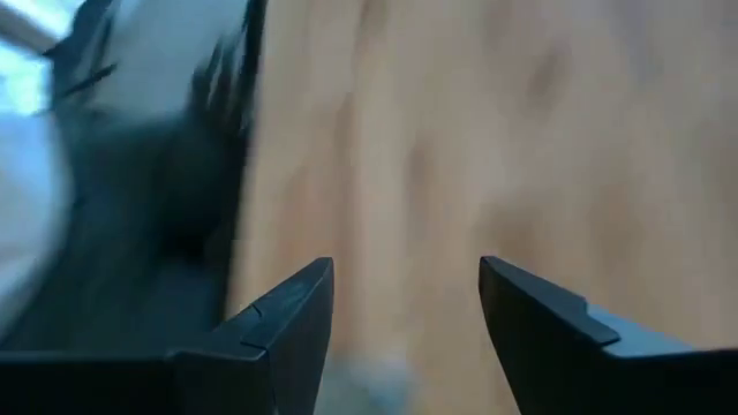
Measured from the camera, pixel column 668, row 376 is 0.046 m away.
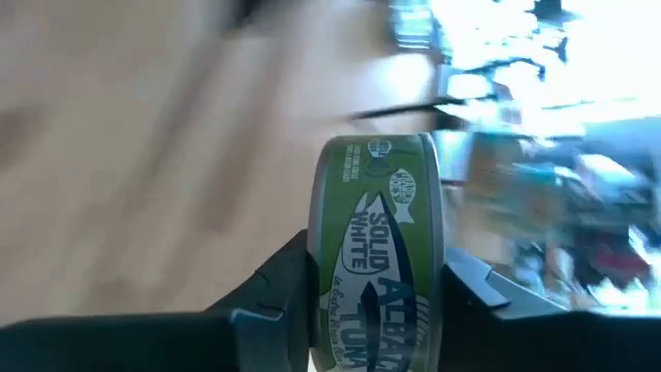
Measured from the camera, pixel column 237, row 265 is 0.280 m away.
